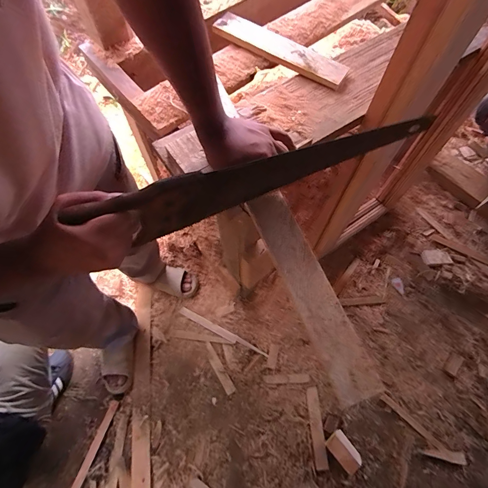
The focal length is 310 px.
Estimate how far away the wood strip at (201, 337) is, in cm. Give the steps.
Edge pixels: (170, 332), (232, 343)
True size ~ 23.2 cm
Size in pixels = sqrt((232 - 170)**2 + (343 - 332)**2) = 63 px
Distance = focal length * true size / size in pixels = 310 * 23.2 / 63 = 114.2 cm
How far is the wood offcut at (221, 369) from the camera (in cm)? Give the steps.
Edge pixels: (205, 343), (233, 394)
True size ~ 20.2 cm
Size in pixels = sqrt((233 - 205)**2 + (394 - 343)**2) = 58 px
Distance = focal length * true size / size in pixels = 310 * 20.2 / 58 = 108.0 cm
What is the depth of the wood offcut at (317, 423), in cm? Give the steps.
Edge pixels: (310, 386), (322, 471)
True size ~ 27.7 cm
Size in pixels = sqrt((322 - 310)**2 + (471 - 386)**2) = 86 px
Distance = focal length * true size / size in pixels = 310 * 27.7 / 86 = 99.8 cm
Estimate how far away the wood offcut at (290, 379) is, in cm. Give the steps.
Edge pixels: (263, 380), (310, 378)
True size ~ 16.0 cm
Size in pixels = sqrt((310 - 263)**2 + (380 - 378)**2) = 47 px
Distance = focal length * true size / size in pixels = 310 * 16.0 / 47 = 105.5 cm
